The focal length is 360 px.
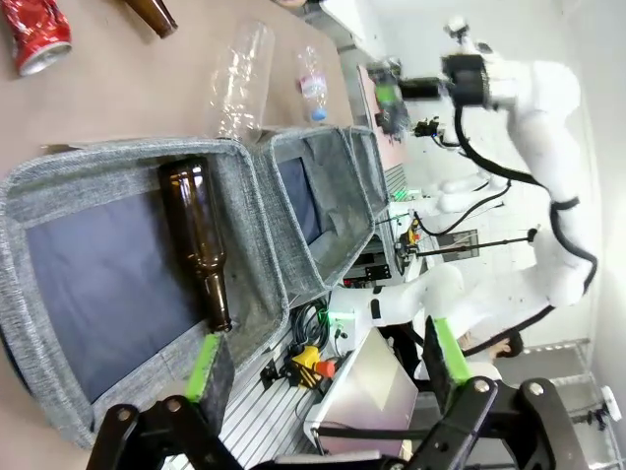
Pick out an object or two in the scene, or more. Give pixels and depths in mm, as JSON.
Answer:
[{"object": "red can", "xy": [37, 33], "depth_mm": 188}]

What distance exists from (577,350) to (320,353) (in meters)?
3.828

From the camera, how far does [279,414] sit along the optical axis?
2.321 feet

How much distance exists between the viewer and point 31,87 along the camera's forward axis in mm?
220

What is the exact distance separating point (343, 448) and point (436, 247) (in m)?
2.317

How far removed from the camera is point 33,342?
6.08 inches

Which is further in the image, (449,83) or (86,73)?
(449,83)

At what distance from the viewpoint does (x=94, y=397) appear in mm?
245

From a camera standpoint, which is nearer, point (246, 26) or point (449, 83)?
point (449, 83)

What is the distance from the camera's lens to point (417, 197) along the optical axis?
2.058 m

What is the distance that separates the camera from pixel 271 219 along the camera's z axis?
0.447 metres

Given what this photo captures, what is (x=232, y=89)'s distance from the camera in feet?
1.671

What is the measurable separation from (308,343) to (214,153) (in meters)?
0.634

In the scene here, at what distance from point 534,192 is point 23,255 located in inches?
132.71

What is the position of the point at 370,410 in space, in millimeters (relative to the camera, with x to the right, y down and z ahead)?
(181, 549, 1018)

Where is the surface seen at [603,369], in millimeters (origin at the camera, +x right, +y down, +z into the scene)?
(3110, 1413, 2692)

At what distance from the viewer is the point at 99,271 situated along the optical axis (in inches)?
10.90
